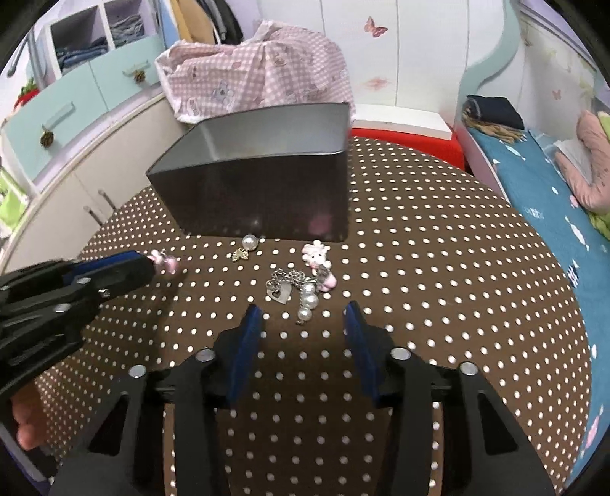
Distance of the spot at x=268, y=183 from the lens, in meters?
0.131 m, roughly.
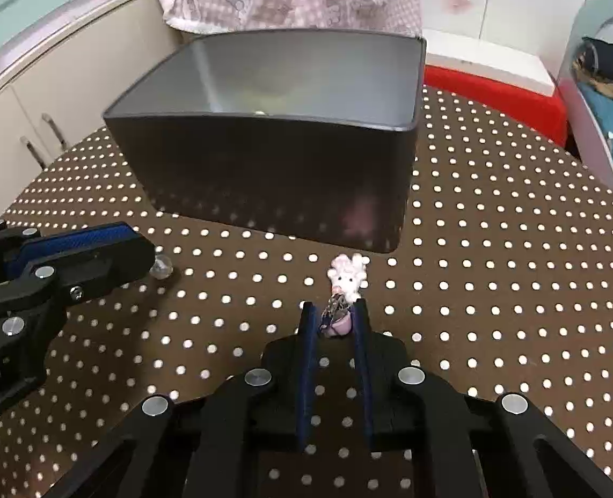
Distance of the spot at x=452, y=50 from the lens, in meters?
0.945 m, roughly.
